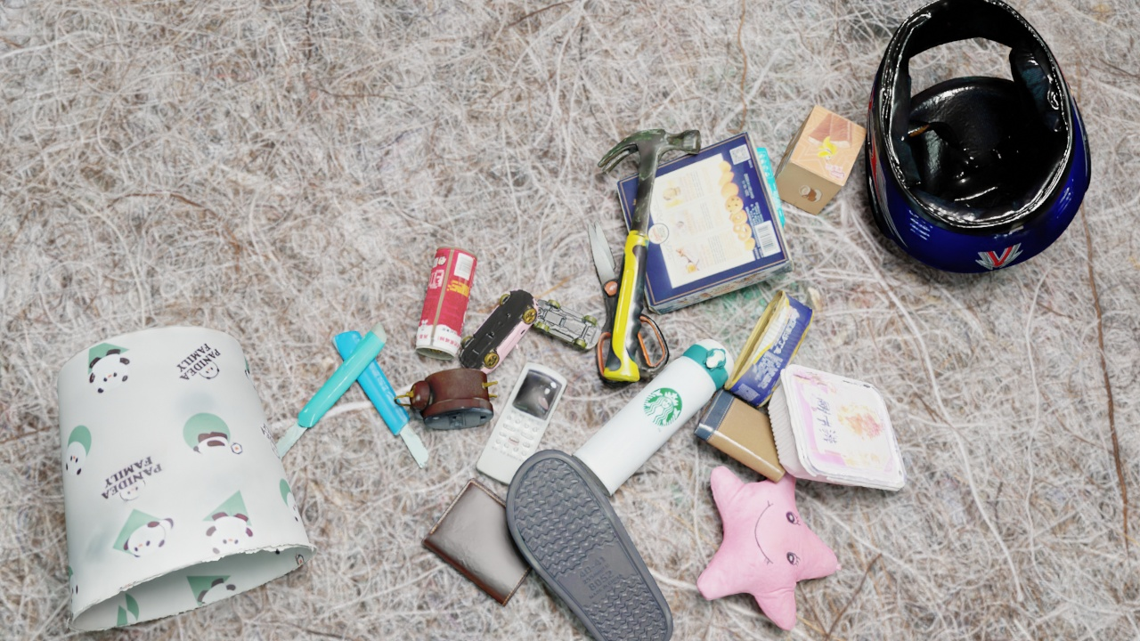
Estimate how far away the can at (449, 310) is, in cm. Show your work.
Opposite edges: (456, 248), (434, 358)
Real span parallel to the image plane ≈ 13.8 cm
Span in pixels = √((456 − 434)² + (358 − 248)²) = 112 px
Focal length ≈ 820 px
Distance = focal length × real span ÷ span in pixels = 820 × 13.8 ÷ 112 = 101.0 cm
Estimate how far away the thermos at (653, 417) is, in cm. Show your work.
Opposite edges: (594, 473), (723, 347)
Real span parallel to the image plane ≈ 21.7 cm
Span in pixels = √((723 − 594)² + (473 − 347)²) = 180 px
Distance = focal length × real span ÷ span in pixels = 820 × 21.7 ÷ 180 = 98.9 cm
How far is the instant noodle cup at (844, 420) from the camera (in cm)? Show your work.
Opposite edges: (771, 429), (893, 429)
Real span parallel to the image plane ≈ 14.3 cm
Span in pixels = 893 − 771 = 122 px
Distance = focal length × real span ÷ span in pixels = 820 × 14.3 ÷ 122 = 96.1 cm
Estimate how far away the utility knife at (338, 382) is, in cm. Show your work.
Opposite edges: (384, 330), (277, 455)
Real span parallel to the image plane ≈ 19.5 cm
Span in pixels = √((384 − 277)² + (455 − 330)²) = 165 px
Distance = focal length × real span ÷ span in pixels = 820 × 19.5 ÷ 165 = 96.9 cm
